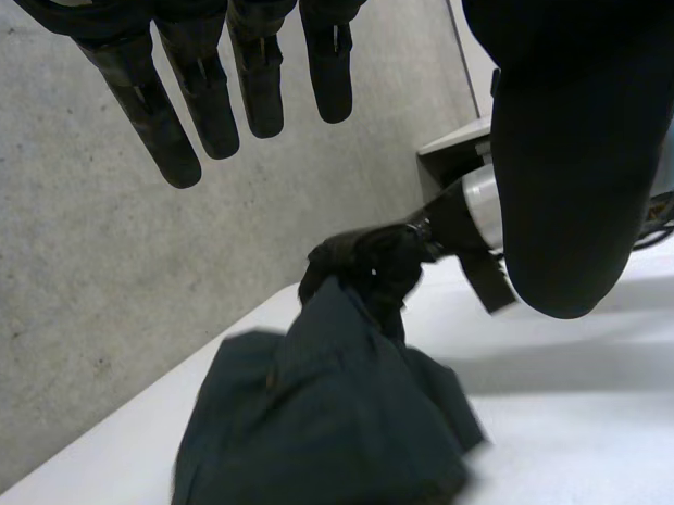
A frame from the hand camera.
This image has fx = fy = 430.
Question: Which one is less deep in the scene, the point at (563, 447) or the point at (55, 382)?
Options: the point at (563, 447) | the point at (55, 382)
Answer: the point at (563, 447)

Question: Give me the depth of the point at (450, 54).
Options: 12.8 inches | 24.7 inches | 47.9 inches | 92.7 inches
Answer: 92.7 inches

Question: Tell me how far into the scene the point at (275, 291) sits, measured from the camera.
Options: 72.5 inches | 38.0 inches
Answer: 38.0 inches

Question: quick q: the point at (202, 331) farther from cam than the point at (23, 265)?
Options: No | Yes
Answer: Yes

